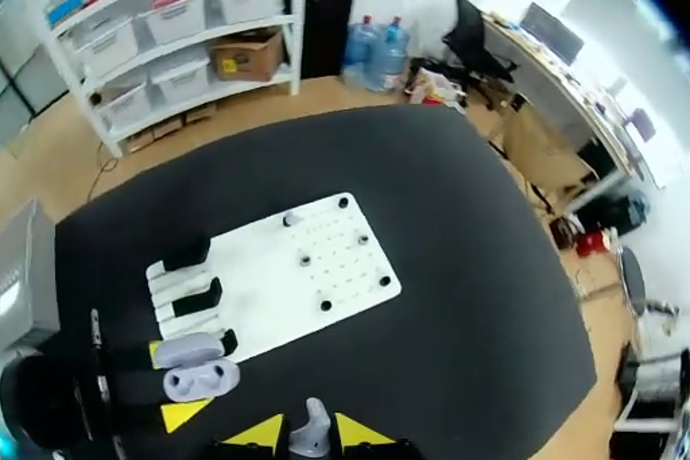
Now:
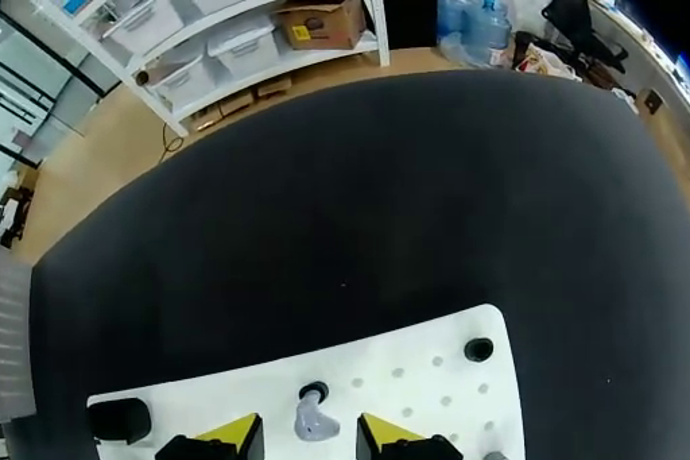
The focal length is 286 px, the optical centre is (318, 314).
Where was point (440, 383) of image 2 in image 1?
[336, 215]
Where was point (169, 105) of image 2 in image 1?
[108, 127]
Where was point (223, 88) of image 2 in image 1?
[158, 113]
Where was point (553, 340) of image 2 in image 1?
[381, 203]
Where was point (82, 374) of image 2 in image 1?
[138, 261]
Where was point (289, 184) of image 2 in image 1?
[268, 161]
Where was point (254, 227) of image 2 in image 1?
[255, 176]
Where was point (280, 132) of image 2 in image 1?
[261, 141]
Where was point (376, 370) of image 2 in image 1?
[312, 213]
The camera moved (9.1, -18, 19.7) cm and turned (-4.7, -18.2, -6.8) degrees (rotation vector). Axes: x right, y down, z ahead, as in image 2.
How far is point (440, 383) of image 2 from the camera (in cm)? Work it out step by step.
Match in image 1: (336, 215)
Lens distortion: too large to triangulate
Estimated depth ≈ 12.3 cm
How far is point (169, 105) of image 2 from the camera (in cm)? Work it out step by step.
Match in image 1: (108, 127)
Lens distortion: too large to triangulate
Estimated depth ≈ 104.4 cm
